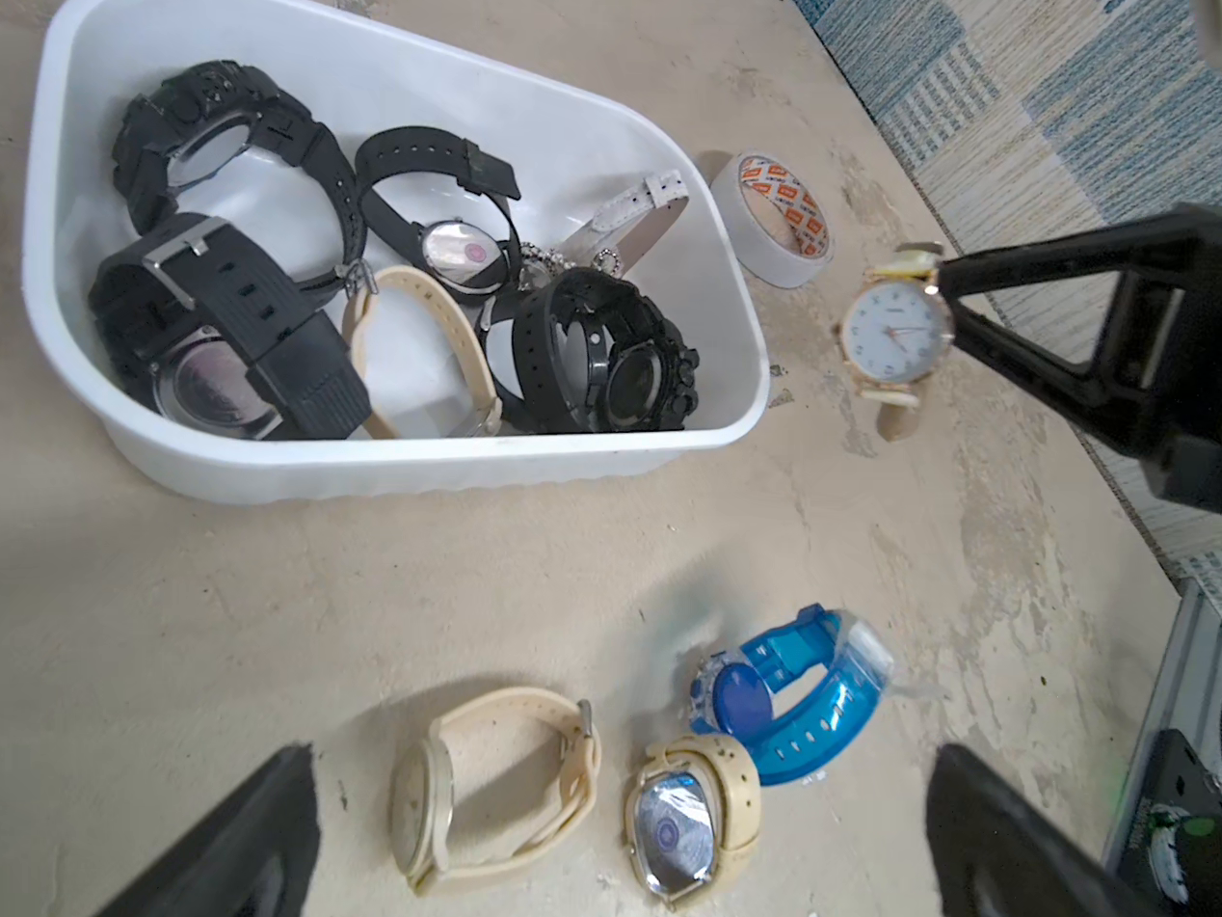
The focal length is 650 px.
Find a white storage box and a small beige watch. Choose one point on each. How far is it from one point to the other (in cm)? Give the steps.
White storage box: at (146, 22), depth ≈ 19.7 cm
Small beige watch: at (898, 319), depth ≈ 20.0 cm
Offset across the image ≈ 24.5 cm
Depth offset = 20.0 - 19.7 = 0.3 cm
Straight-line distance = √(offset across the image² + depth offset²) = √(24.5² + 0.3²) = 24.5 cm
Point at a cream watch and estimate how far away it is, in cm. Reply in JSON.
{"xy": [692, 805], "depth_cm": 21.2}
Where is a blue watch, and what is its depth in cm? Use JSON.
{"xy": [795, 741], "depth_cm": 20.8}
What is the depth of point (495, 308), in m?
0.282
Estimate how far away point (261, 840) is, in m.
0.080
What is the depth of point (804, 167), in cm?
51.7
